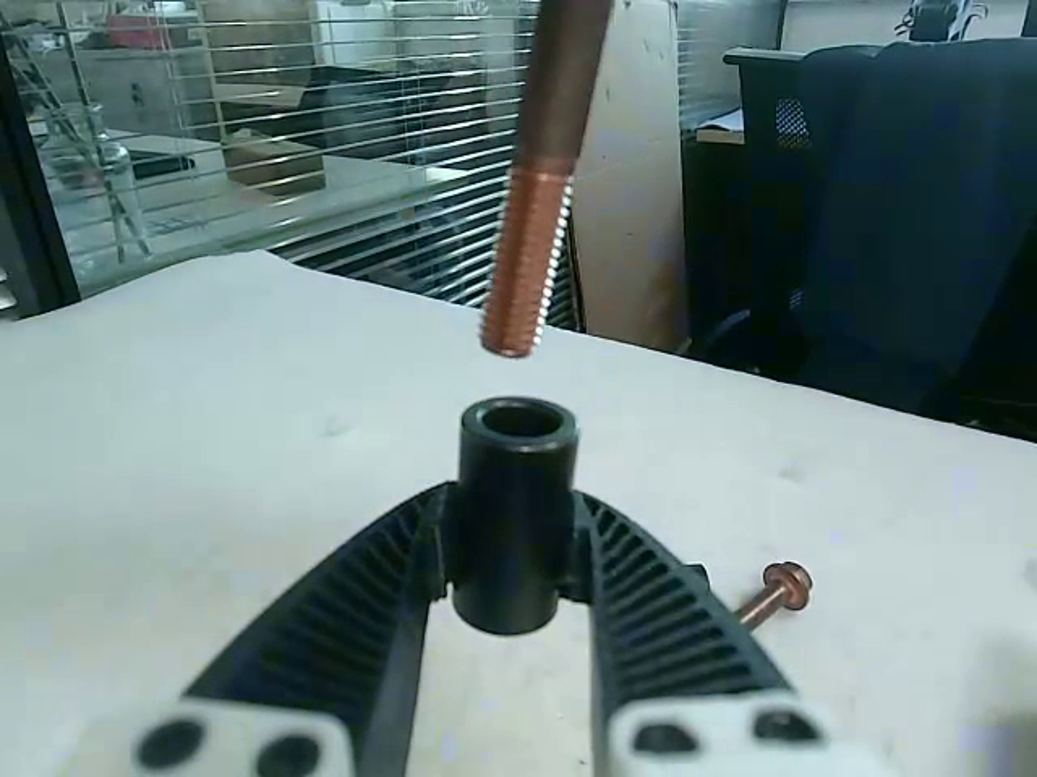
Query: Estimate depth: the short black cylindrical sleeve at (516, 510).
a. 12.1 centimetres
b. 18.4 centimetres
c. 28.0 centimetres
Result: a
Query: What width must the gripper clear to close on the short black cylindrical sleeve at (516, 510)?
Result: 2.0 centimetres
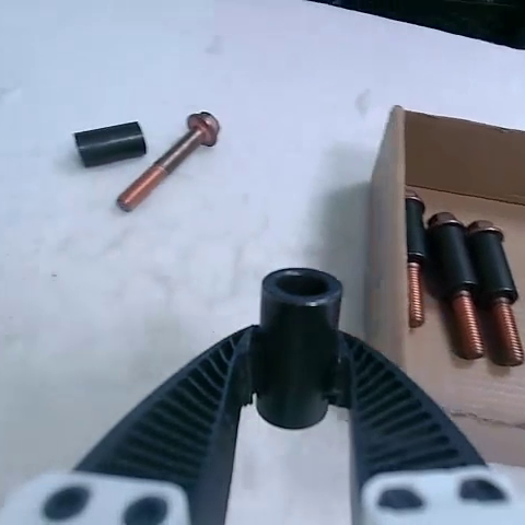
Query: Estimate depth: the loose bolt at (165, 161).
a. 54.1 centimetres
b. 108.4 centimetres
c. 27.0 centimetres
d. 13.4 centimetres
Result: c
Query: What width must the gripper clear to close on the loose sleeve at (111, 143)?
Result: 1.9 centimetres
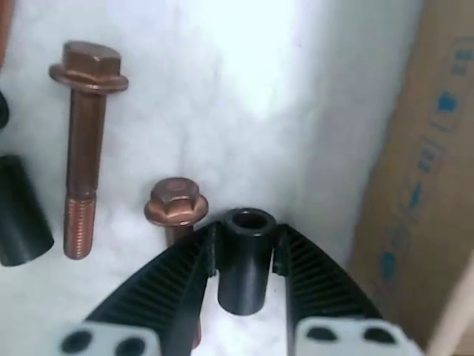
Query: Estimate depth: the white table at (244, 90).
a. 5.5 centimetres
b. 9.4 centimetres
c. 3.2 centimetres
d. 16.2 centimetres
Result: b
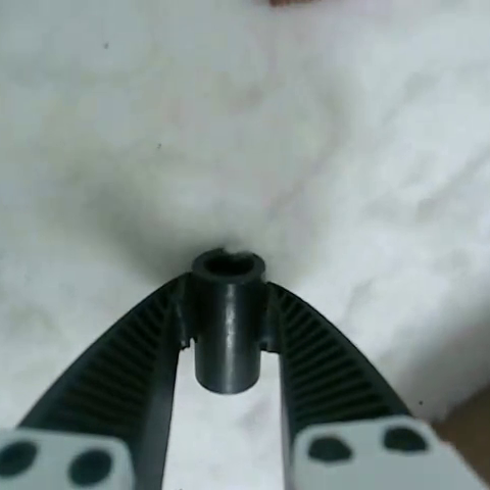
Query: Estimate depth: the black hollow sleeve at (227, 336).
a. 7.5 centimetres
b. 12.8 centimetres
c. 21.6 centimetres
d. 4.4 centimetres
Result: b
